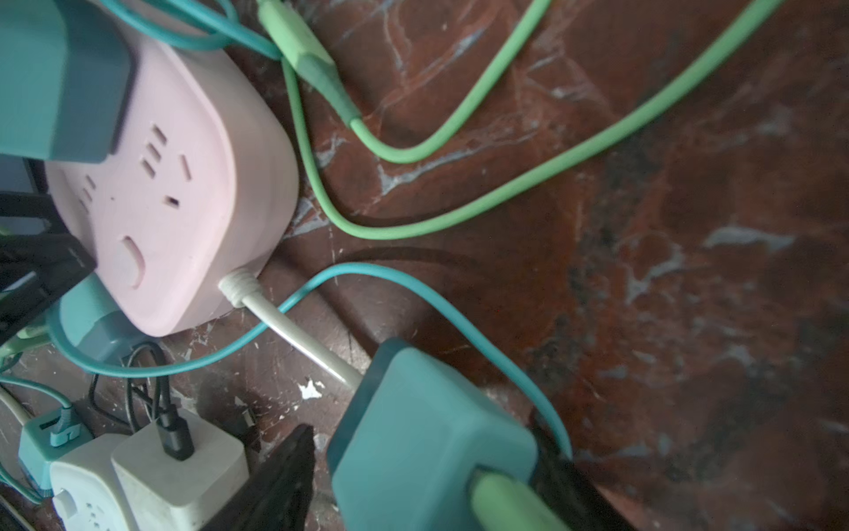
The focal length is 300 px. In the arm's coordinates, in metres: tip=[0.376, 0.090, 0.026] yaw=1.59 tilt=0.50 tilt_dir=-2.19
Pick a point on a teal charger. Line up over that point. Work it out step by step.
Teal charger: pixel (66, 61)
Where the gripper would land: (410, 438)
Offset right in the picture ≈ -0.085 m
Offset up in the picture ≈ 0.103 m
Picture right, in the arm's axes = (cos(yaw), sin(yaw)) = (cos(1.59), sin(1.59)) = (-0.019, 1.000)
Picture up, in the arm's axes = (-sin(yaw), cos(yaw)) = (-1.000, -0.019)
Move = offset right × picture right + offset up × picture up = -0.085 × (-0.019, 1.000) + 0.103 × (-1.000, -0.019) = (-0.101, -0.087) m
Target = tip + move = (0.376, 0.090) + (-0.101, -0.087) = (0.275, 0.003) m
Length of the move = √((-0.101)² + (-0.087)²) = 0.133 m
Lined up already (within 0.02 m)? 0.133 ≥ 0.02, so no
